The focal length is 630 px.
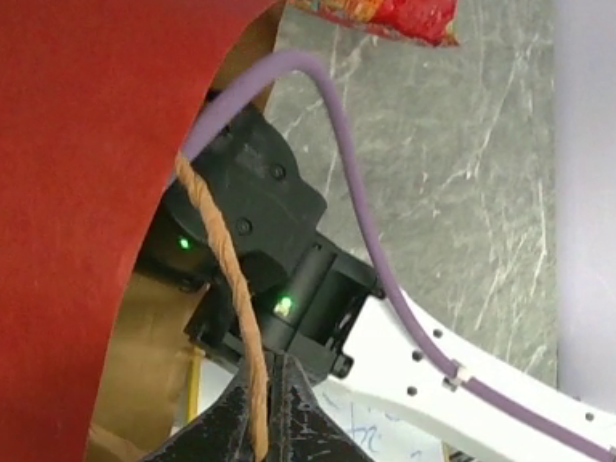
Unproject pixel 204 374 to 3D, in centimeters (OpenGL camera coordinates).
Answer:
(-6.4, -8.9, -38.3)

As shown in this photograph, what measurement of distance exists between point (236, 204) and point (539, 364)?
0.708 metres

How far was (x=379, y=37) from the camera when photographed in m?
0.622

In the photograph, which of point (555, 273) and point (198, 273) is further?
point (555, 273)

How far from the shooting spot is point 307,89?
56.2cm

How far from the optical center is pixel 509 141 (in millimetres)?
774

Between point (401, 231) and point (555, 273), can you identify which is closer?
point (401, 231)

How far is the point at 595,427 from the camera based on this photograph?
1.061 feet

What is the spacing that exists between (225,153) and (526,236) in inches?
25.38

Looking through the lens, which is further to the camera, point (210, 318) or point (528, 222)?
point (528, 222)

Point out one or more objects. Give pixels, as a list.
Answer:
- twine handle [225,260]

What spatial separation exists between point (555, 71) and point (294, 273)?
26.13 inches

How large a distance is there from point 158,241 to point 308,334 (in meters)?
0.097

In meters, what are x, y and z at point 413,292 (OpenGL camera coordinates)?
(0.109, -0.065, -0.654)

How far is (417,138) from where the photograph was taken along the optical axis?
65.9cm

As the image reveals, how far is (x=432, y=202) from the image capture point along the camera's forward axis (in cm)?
67.6

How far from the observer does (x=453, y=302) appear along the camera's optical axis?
2.299 ft

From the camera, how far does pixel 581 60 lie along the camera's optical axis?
2.818 feet
